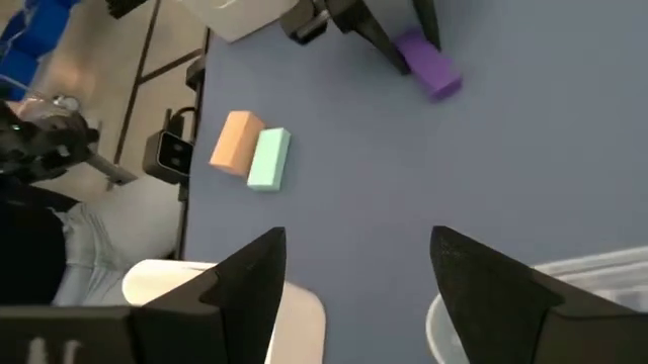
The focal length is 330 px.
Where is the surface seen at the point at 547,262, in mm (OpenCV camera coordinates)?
(134, 48, 197)

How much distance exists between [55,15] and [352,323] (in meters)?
3.446

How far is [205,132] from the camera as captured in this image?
1.292ft

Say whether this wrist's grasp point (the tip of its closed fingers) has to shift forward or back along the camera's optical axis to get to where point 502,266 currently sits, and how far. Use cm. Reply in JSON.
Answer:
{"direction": "back", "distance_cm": 3.5}

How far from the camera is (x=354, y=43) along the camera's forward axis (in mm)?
333

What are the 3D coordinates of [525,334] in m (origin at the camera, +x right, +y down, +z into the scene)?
(0.038, 0.029, 0.062)

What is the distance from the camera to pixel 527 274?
0.070m

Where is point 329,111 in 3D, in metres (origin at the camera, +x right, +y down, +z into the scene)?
(0.004, -0.070, 0.317)

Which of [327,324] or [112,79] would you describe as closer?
[327,324]

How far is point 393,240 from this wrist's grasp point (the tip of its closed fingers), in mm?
143

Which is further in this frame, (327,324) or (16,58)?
(16,58)

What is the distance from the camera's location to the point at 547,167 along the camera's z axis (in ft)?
0.703

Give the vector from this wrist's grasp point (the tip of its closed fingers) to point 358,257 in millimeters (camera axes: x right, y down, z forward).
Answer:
(15, 38, 143)

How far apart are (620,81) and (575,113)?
3.2cm

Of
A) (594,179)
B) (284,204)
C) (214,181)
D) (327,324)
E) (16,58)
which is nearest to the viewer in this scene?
(594,179)

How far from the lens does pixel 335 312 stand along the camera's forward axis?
245mm

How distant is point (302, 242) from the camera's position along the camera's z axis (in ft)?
0.920

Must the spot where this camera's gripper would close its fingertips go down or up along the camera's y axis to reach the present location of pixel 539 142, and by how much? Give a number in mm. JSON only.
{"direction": "up", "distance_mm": 47}

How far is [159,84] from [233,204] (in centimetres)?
225.1

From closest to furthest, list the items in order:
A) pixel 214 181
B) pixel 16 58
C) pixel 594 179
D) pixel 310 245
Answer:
1. pixel 594 179
2. pixel 310 245
3. pixel 214 181
4. pixel 16 58

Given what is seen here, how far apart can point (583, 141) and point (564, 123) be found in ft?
0.055

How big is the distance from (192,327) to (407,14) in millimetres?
338

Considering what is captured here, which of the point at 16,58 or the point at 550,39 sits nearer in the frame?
the point at 550,39

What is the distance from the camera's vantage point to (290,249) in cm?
28.3

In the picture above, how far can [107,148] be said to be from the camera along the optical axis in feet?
7.320

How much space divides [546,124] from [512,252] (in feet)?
0.303

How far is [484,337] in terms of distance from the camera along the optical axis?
0.247 feet
